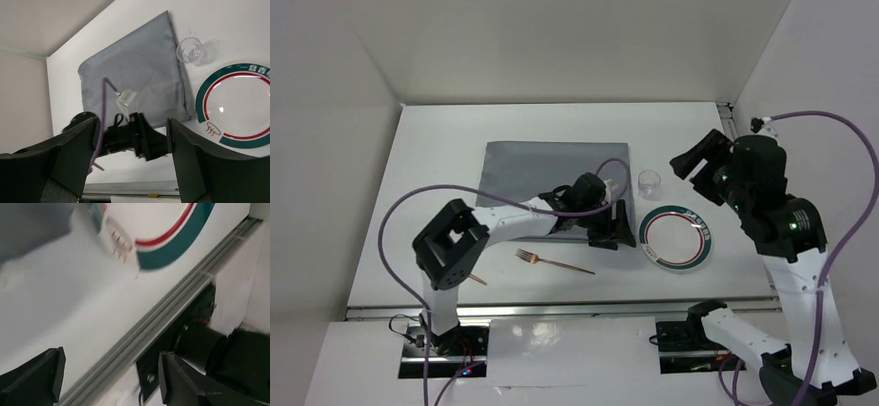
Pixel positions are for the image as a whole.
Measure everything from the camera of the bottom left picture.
Find: distance between gripper tips and the plate seen at (174, 210). (in centimeters) Return JSON.
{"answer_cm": 19.7}
